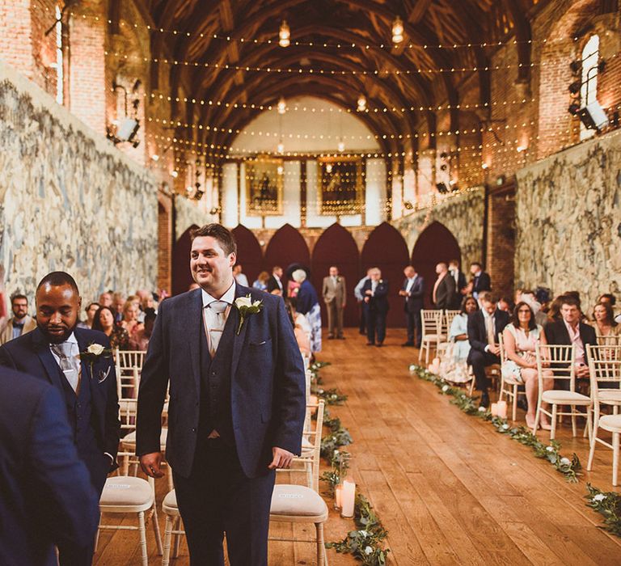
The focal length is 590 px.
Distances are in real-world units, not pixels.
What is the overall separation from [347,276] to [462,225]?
3.19 meters

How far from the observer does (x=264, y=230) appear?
74.3 feet

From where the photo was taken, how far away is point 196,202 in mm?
18641

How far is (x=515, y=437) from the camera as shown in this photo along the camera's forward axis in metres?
5.33

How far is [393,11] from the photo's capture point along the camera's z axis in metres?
15.5

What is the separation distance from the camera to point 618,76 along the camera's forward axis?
884 centimetres

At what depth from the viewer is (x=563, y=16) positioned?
10156 millimetres

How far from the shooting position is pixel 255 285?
10.1 m

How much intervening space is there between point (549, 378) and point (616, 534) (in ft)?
8.32

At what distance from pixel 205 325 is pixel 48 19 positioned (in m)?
6.57

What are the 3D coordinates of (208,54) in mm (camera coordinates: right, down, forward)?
(-2926, -6533, 17000)

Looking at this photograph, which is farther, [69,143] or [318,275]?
[318,275]

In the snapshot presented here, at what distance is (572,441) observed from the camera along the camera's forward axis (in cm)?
530

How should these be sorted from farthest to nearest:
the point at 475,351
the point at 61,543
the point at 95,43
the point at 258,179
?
the point at 258,179 → the point at 95,43 → the point at 475,351 → the point at 61,543

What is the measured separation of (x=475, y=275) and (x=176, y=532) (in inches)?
347

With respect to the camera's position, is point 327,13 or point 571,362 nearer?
point 571,362

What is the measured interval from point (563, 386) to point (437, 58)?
1179cm

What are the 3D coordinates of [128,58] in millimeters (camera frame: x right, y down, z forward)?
(-3509, -4318, 11438)

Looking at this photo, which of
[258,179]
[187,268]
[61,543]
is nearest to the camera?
[61,543]

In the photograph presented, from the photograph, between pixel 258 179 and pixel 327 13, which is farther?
pixel 258 179

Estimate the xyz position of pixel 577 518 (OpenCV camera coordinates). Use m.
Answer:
(1.62, 1.43, 3.59)

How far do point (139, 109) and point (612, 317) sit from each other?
30.4ft

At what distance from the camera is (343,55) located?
803 inches
